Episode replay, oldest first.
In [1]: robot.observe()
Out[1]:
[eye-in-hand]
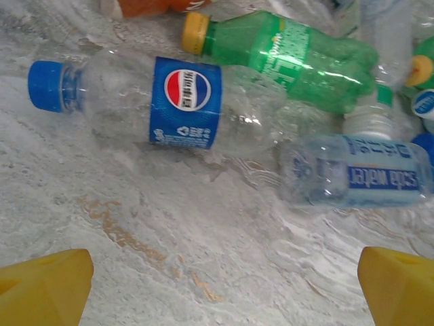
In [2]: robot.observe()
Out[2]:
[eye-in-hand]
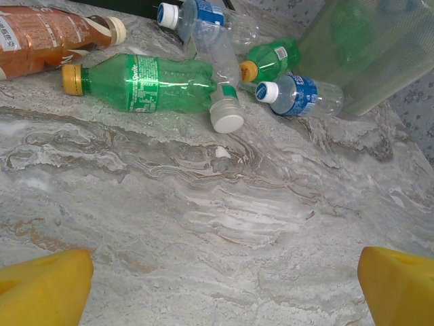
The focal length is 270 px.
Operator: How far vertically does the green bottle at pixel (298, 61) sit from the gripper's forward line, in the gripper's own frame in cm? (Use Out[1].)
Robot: up 5.5
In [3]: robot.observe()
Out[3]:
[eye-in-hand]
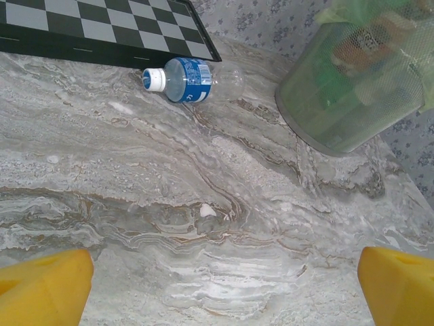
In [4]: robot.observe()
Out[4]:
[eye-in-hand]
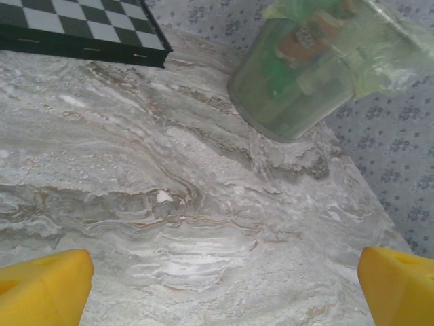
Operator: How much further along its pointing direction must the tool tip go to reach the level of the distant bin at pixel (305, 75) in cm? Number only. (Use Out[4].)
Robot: 40.2
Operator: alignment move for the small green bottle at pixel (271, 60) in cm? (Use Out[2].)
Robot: right 7.4 / up 3.9
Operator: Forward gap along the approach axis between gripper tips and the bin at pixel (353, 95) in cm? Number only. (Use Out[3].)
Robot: 36.1
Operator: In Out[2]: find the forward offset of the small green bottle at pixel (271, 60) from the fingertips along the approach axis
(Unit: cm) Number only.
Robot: 37.5
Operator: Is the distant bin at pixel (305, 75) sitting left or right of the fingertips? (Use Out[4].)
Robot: right
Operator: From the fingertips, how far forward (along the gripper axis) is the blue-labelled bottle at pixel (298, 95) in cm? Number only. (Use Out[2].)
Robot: 33.3
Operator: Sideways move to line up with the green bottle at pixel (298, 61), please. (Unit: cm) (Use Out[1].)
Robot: right 5.5
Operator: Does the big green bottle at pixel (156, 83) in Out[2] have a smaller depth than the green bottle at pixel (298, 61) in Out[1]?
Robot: nope
